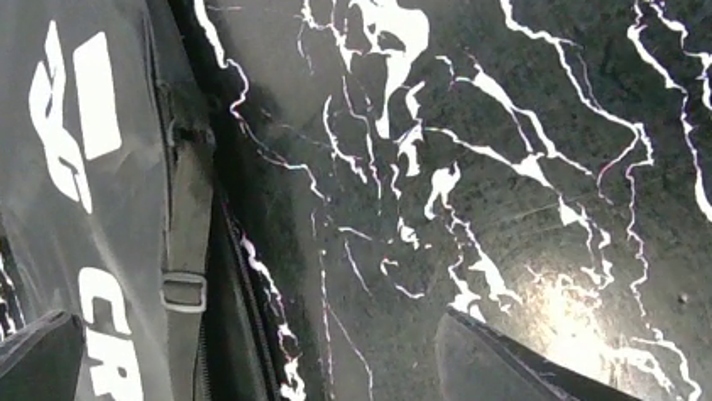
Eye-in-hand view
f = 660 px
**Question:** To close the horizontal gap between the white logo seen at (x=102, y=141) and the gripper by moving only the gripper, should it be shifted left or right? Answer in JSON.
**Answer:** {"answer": "left"}

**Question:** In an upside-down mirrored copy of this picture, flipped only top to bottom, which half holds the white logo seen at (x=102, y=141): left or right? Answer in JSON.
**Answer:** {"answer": "left"}

